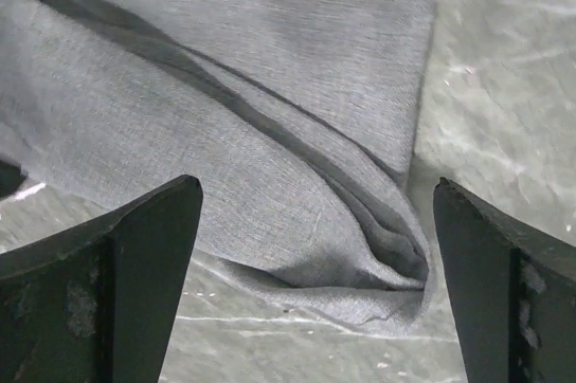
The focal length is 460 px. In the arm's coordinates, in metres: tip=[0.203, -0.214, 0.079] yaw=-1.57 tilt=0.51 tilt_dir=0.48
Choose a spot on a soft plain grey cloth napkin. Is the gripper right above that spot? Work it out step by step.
Soft plain grey cloth napkin: pixel (133, 70)
Where the gripper would land: (359, 106)
Error right in the picture ≈ -0.103 m
Error up in the picture ≈ 0.015 m
Picture right, in the arm's axes = (cos(yaw), sin(yaw)) = (cos(-1.57), sin(-1.57)) = (0.001, -1.000)
Picture up, in the arm's axes = (-sin(yaw), cos(yaw)) = (1.000, 0.001)
Move = error right × picture right + error up × picture up = -0.103 × (0.001, -1.000) + 0.015 × (1.000, 0.001) = (0.015, 0.103) m
Goal = tip + move = (0.203, -0.214) + (0.015, 0.103) = (0.218, -0.111) m
Length of the move = √(0.015² + 0.103²) = 0.104 m
Lined up (within 0.02 m)? 0.104 ≥ 0.02, so no
